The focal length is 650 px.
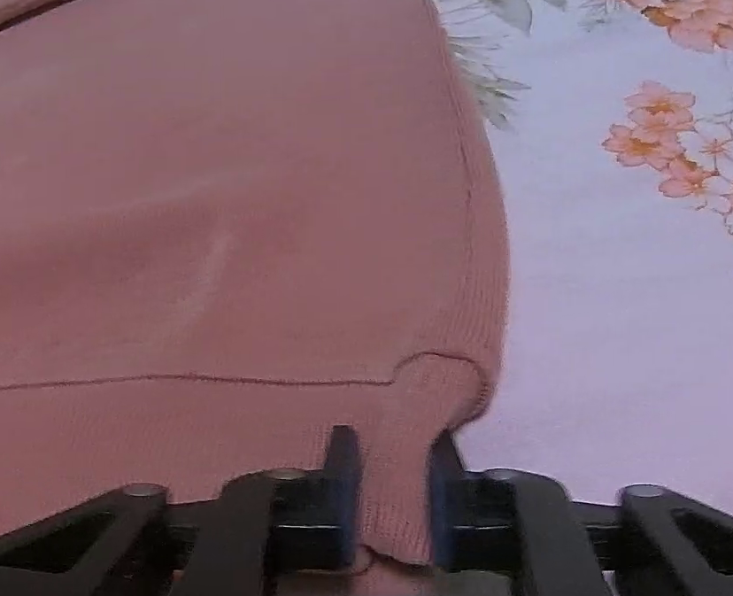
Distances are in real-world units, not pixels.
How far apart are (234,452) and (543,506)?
0.077 metres

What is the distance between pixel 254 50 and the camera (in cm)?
26.5

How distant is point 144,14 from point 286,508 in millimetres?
296

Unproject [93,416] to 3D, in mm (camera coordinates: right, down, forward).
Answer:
(-74, 32, 167)

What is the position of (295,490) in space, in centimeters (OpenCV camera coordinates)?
(-1.1, 2.9, 9.7)

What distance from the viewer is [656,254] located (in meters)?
0.183

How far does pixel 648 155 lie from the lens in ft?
0.681

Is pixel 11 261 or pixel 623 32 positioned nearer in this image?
pixel 11 261

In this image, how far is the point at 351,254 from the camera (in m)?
0.190

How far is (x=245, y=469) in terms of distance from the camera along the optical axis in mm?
137

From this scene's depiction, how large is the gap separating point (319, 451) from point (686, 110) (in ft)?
0.602

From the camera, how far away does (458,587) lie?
0.123 meters

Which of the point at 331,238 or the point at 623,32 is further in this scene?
the point at 623,32

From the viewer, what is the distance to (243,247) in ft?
0.643

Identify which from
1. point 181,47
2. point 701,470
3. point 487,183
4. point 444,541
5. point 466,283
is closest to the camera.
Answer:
point 444,541

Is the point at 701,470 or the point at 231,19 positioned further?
the point at 231,19

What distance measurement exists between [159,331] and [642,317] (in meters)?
0.135

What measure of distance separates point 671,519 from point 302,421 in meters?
0.088

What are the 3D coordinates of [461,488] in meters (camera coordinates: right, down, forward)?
(0.015, 0.030, 0.101)

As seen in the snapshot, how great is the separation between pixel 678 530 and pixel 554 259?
0.118 m

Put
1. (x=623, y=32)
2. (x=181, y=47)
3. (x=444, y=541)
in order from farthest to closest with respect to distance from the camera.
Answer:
(x=181, y=47) → (x=623, y=32) → (x=444, y=541)

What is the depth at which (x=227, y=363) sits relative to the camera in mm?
173

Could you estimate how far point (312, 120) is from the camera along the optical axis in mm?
229
